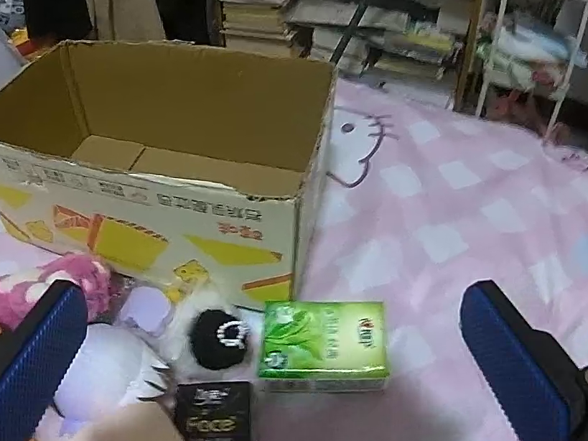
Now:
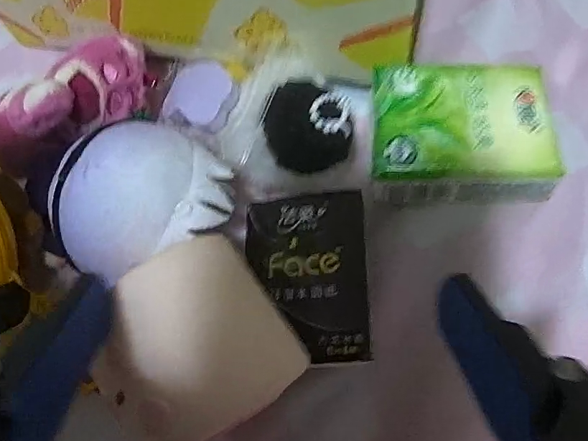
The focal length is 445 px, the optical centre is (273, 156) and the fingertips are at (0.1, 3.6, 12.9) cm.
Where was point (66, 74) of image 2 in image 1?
[54, 279]
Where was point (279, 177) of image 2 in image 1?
[198, 370]
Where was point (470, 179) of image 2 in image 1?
[321, 378]
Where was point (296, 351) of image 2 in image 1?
out of view
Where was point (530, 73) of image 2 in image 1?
[375, 306]
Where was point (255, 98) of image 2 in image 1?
[184, 320]
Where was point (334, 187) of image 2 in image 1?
[233, 379]
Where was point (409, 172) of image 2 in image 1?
[280, 373]
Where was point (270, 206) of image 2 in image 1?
[190, 388]
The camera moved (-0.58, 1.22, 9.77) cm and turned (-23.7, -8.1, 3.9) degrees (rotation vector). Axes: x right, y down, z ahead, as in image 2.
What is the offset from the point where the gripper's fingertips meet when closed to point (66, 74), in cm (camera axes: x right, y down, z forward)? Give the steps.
In image 1: (54, 279)
Lens distortion: too large to triangulate
Depth ≈ 18.1 cm
Right of the camera ≈ -9.3 cm
Down from the camera ≈ -3.7 cm
Offset = (right, down, depth) − fingertips = (-9.3, -3.7, 18.1) − (0.1, 3.6, 12.9) = (-9.4, -7.3, 5.2) cm
Between the fingers? no
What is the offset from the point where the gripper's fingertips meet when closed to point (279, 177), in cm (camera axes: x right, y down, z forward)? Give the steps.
In image 1: (198, 370)
Lens distortion: too large to triangulate
Depth ≈ 17.8 cm
Right of the camera = (x − centre x) × depth / focal length = (279 − 273) × 17.8 / 445 = 0.2 cm
Down from the camera = (y − centre y) × depth / focal length = (177 − 156) × 17.8 / 445 = 0.8 cm
Offset = (right, down, depth) − fingertips = (0.2, 0.8, 17.8) − (0.1, 3.6, 12.9) = (0.1, -2.8, 4.9) cm
Between the fingers? no
